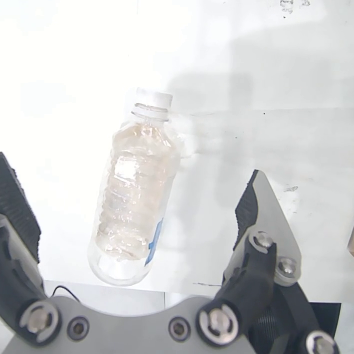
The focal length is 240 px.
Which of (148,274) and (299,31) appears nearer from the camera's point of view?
(299,31)

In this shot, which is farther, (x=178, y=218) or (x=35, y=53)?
(x=178, y=218)

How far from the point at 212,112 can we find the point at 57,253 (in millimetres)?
253

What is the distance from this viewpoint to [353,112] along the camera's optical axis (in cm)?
23.3

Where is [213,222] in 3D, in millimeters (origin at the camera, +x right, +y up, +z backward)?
(38, -49, -274)

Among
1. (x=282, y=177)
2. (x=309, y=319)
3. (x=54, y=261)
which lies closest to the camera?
(x=309, y=319)

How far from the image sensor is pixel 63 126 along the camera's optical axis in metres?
0.23

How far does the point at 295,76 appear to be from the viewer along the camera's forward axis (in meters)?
0.22

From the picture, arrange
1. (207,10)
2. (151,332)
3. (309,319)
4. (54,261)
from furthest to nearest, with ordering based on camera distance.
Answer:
(54,261), (207,10), (309,319), (151,332)

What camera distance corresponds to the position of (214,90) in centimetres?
22.1

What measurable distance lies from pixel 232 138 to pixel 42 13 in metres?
0.21

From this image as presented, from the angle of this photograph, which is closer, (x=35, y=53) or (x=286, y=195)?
(x=35, y=53)

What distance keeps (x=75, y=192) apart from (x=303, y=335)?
0.776 ft

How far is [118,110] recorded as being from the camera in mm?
224

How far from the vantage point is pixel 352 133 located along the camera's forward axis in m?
0.24

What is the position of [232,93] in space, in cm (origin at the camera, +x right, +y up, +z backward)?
(5.0, 7.6, -22.3)

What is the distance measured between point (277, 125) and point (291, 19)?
0.293 feet

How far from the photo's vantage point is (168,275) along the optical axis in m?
0.30

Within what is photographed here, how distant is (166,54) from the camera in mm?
207

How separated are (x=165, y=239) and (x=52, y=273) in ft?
0.55

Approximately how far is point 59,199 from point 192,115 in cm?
17.6

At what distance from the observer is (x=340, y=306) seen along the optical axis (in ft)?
2.23

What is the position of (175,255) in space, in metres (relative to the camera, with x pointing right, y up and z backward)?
(-0.002, -0.092, -0.291)
